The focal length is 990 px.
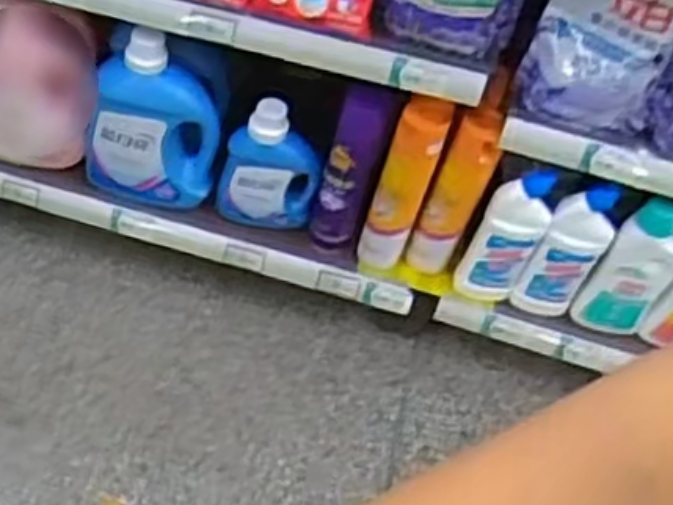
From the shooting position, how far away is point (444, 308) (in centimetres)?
158.7

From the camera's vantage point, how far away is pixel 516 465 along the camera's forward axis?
318 millimetres

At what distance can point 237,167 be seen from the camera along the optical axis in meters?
1.487

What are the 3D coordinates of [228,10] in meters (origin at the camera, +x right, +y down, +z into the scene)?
(-0.146, -0.321, 1.295)

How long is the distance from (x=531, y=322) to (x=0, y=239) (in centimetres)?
87.0

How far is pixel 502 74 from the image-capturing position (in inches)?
53.84

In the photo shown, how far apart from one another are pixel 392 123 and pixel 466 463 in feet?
3.563

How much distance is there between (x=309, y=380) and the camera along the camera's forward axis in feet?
5.176

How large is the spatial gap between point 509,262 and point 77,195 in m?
0.662

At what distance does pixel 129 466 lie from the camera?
4.382 ft

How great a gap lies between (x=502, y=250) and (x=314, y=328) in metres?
0.332

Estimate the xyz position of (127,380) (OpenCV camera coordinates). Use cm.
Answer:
(-32.5, 19.9, 150.2)

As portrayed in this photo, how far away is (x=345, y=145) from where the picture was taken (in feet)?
4.646

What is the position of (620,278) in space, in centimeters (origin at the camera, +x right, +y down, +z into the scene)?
(38.7, 3.5, 151.3)

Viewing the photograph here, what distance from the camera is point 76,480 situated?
1308 mm

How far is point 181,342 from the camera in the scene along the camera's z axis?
5.137ft

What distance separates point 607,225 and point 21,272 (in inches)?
35.69

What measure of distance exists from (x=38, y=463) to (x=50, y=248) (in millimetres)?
400
